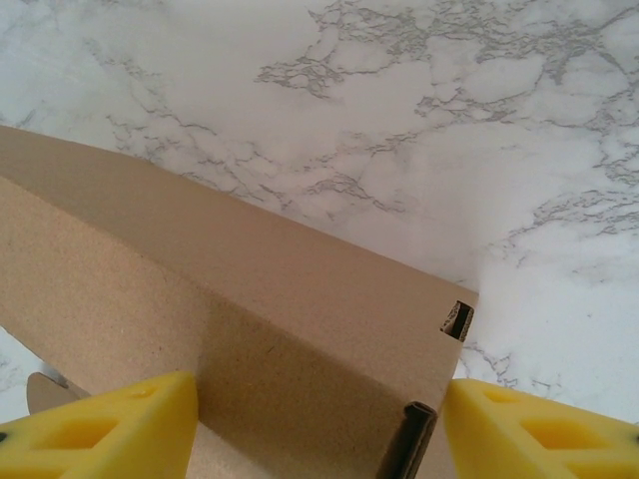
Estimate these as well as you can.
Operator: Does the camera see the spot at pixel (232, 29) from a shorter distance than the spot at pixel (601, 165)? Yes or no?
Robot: No.
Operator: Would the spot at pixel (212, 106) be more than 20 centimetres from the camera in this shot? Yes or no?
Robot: Yes.
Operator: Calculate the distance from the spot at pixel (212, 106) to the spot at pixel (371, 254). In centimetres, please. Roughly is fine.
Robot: 17 centimetres.
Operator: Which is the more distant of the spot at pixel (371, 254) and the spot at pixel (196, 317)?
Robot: The spot at pixel (371, 254).
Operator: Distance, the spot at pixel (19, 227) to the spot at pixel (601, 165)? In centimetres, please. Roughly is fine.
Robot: 25 centimetres.
